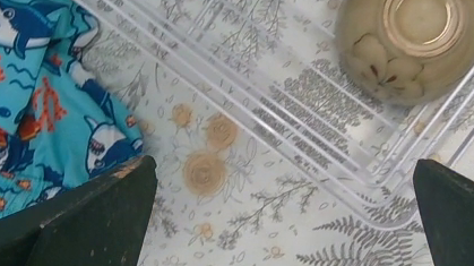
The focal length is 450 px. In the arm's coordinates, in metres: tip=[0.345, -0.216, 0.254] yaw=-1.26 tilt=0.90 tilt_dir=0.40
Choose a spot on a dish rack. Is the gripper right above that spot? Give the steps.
Dish rack: at (248, 42)
Where the gripper would land: (319, 138)
Offset right in the picture: about -0.062 m
Offset up in the picture: about 0.083 m
Picture right, in the arm's axes = (cos(yaw), sin(yaw)) = (cos(-1.26), sin(-1.26)) = (0.306, -0.952)
Picture up, in the arm's axes = (-sin(yaw), cos(yaw)) = (0.952, 0.306)
Move = offset right * picture right + offset up * picture up = -0.062 * (0.306, -0.952) + 0.083 * (0.952, 0.306) = (0.060, 0.084) m
Target = tip + move = (0.345, -0.216) + (0.060, 0.084) = (0.405, -0.132) m
Length of the move = sqrt(0.060^2 + 0.084^2) = 0.103 m
Lined up (within 0.02 m)? 0.103 >= 0.02, so no
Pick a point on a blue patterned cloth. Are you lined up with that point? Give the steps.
Blue patterned cloth: at (29, 127)
Where the gripper would land: (319, 138)
Offset right in the picture: about -0.246 m
Offset up in the picture: about 0.010 m
Picture right, in the arm's axes = (cos(yaw), sin(yaw)) = (cos(-1.26), sin(-1.26)) = (0.306, -0.952)
Picture up, in the arm's axes = (-sin(yaw), cos(yaw)) = (0.952, 0.306)
Move = offset right * picture right + offset up * picture up = -0.246 * (0.306, -0.952) + 0.010 * (0.952, 0.306) = (-0.066, 0.237) m
Target = tip + move = (0.345, -0.216) + (-0.066, 0.237) = (0.279, 0.021) m
Length of the move = sqrt((-0.066)^2 + 0.237^2) = 0.246 m
Lined up (within 0.02 m)? 0.246 >= 0.02, so no
